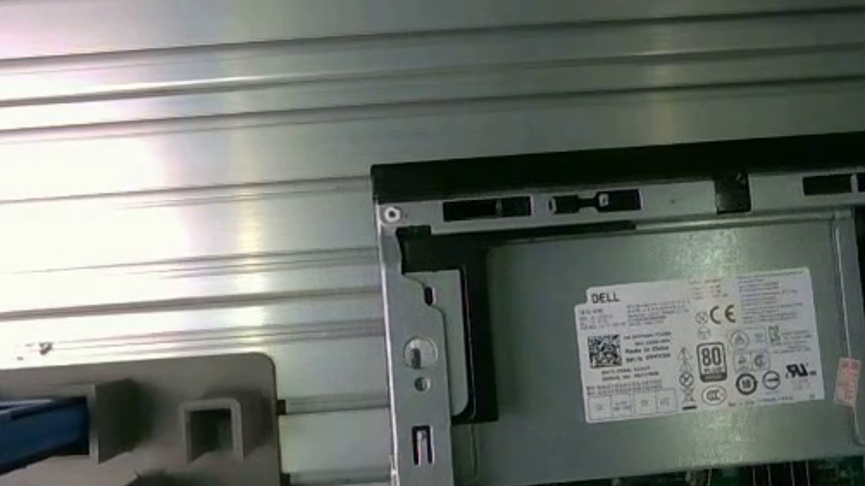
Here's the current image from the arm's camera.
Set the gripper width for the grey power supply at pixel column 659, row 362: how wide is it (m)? The grey power supply at pixel column 659, row 362 is approximately 0.091 m in width.
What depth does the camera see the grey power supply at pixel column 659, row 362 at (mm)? Looking through the camera, the grey power supply at pixel column 659, row 362 is about 215 mm away.
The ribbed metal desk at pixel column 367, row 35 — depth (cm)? The distance from the camera to the ribbed metal desk at pixel column 367, row 35 is 38.2 cm.
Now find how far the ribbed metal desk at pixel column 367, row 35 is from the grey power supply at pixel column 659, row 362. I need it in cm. Taking depth into account, the grey power supply at pixel column 659, row 362 and the ribbed metal desk at pixel column 367, row 35 are 25.5 cm apart.
